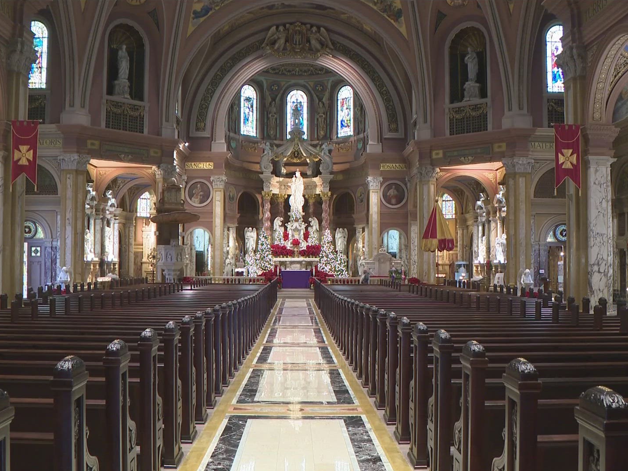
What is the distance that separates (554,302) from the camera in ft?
29.5

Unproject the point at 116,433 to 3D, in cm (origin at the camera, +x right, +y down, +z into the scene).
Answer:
(-104, 104, 338)

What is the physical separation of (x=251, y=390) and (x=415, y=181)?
2083 centimetres

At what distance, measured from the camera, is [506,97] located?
23.6 metres

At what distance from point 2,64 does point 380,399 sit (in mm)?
12412

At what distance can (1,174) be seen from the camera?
14.7 meters

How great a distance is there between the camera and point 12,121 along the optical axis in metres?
14.0

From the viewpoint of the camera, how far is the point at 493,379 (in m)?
4.09

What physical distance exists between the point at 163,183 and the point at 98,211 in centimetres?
319

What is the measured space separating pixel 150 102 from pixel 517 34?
45.5ft

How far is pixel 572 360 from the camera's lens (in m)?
4.75

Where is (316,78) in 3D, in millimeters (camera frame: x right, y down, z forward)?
(118, -8716, 35820)

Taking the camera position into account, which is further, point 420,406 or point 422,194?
point 422,194

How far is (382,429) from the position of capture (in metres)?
5.91

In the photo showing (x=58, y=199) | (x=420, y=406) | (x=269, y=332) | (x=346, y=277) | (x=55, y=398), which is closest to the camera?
(x=55, y=398)

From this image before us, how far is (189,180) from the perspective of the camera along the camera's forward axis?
99.9 ft

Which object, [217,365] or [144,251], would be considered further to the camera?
[144,251]

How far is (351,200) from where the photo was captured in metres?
36.4

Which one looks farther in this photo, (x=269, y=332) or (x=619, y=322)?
(x=269, y=332)

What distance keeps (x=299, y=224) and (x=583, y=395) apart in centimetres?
3130

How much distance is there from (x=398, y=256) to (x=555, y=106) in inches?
416

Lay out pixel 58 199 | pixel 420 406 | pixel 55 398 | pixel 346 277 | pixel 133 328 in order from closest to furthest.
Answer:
pixel 55 398, pixel 420 406, pixel 133 328, pixel 58 199, pixel 346 277

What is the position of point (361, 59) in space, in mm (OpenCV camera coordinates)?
(2220, -8199, 30035)
